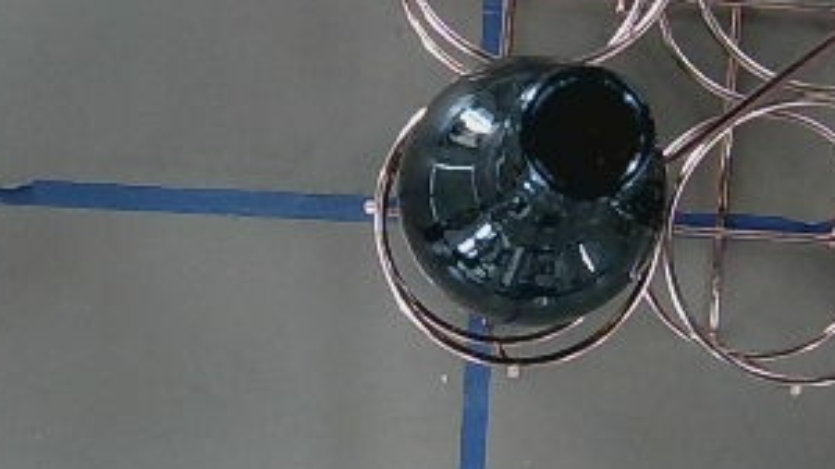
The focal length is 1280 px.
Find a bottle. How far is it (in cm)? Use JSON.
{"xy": [534, 170], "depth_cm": 24.0}
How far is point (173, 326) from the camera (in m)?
0.493
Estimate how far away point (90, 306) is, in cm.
49.2
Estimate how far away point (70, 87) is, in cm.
48.6
